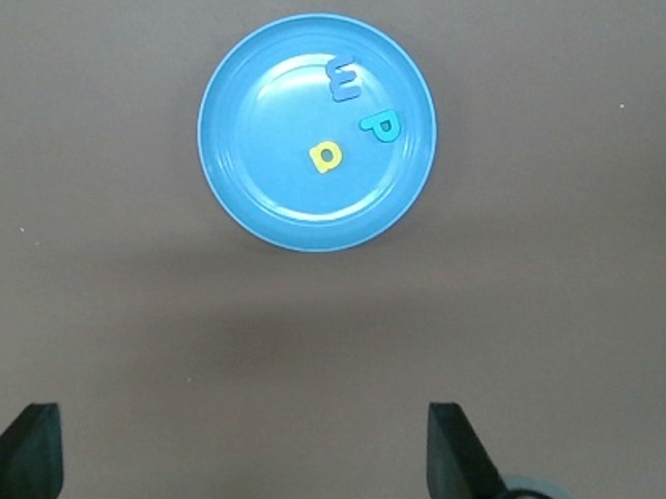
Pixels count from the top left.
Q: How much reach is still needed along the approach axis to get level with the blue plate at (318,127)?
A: 37.7 centimeters
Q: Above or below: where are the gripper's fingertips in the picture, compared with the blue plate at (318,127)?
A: below
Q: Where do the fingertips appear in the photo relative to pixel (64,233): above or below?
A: below
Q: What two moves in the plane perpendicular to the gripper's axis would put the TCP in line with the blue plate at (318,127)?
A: right: 3.8 centimeters, up: 7.6 centimeters
